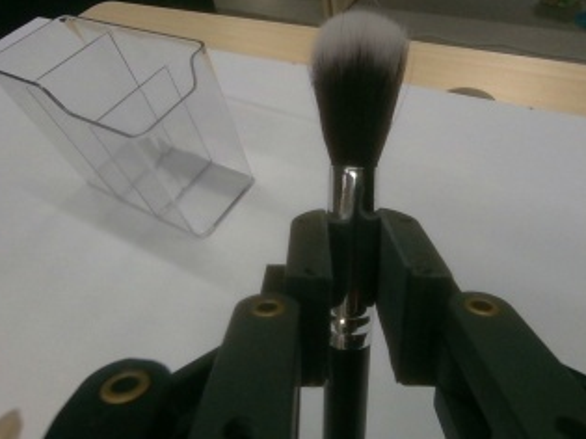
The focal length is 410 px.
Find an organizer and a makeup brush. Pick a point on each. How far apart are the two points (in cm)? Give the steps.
Organizer: pixel (112, 84), depth: about 25.7 cm
Makeup brush: pixel (359, 54), depth: about 7.1 cm
Difference across the image: about 14.8 cm
Depth difference = 25.7 - 7.1 = 18.6 cm
Distance = sqrt(difference across the image^2 + depth difference^2) = sqrt(14.8^2 + 18.6^2) = 23.8 cm
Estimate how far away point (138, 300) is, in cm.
23.7
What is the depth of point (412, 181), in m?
0.262
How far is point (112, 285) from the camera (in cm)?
24.7
